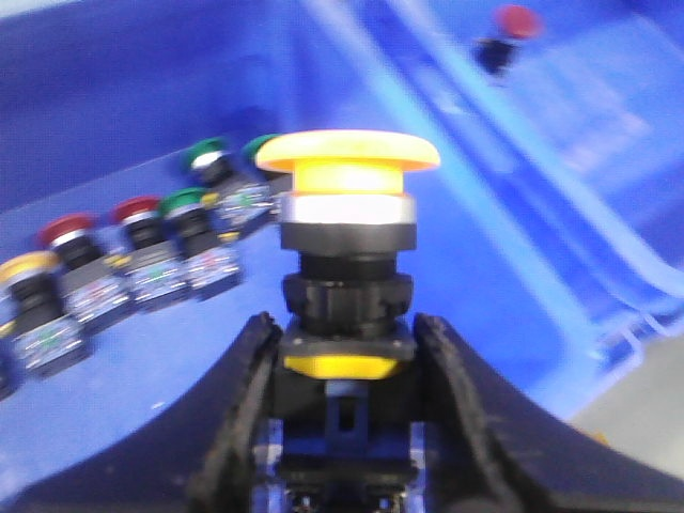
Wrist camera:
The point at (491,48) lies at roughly fifty centimetres from the camera.
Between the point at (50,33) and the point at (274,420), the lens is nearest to the point at (274,420).
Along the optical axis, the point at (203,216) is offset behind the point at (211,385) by thirty-one centimetres.
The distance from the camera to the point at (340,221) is eight centimetres.
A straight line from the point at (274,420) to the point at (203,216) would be thirty-one centimetres long.
